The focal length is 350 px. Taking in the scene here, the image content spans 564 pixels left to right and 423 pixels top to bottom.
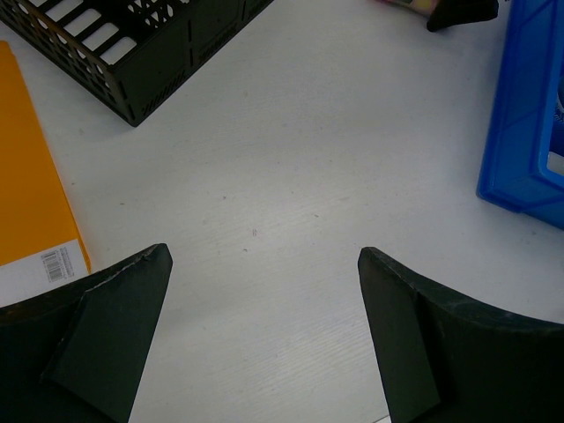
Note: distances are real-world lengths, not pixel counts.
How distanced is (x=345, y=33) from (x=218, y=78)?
17.1cm

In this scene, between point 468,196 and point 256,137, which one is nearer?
point 256,137

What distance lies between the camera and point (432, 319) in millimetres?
80

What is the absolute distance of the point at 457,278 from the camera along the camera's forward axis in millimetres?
370

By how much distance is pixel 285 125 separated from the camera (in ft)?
1.222

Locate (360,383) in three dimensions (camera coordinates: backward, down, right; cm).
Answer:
(-32.4, 15.9, 8.1)

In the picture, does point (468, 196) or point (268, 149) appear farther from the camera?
point (468, 196)

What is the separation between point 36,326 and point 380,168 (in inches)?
14.23

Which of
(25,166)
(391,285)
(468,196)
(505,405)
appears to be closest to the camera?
(505,405)

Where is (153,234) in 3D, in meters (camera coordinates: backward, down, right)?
(-0.320, 0.018, -0.112)

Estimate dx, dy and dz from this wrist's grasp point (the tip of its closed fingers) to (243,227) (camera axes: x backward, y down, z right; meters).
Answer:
(-0.188, -0.004, -0.025)

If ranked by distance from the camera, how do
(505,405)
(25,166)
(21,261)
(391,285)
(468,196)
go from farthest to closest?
(468,196) → (25,166) → (21,261) → (391,285) → (505,405)

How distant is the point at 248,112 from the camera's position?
36.7 centimetres

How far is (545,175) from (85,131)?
0.437 metres

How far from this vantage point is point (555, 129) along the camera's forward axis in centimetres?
37.5

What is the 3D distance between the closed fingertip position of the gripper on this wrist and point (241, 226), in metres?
0.190

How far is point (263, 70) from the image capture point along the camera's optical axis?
383 millimetres

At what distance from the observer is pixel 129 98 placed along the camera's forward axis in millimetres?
297

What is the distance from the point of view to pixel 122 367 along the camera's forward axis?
0.108 metres

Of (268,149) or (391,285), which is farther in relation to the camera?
(268,149)

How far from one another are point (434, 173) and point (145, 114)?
31.9 centimetres

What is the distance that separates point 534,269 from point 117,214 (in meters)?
0.452

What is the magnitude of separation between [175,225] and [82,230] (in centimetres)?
8.2

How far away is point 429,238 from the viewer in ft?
1.228

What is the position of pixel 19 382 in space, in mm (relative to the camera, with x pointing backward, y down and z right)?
(-66, 32, -49)

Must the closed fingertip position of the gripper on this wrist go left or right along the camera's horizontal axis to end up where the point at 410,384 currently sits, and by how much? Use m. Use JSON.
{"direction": "right", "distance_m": 0.042}

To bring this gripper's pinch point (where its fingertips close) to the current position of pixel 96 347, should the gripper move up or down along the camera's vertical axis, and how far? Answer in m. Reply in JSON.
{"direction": "down", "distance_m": 0.019}
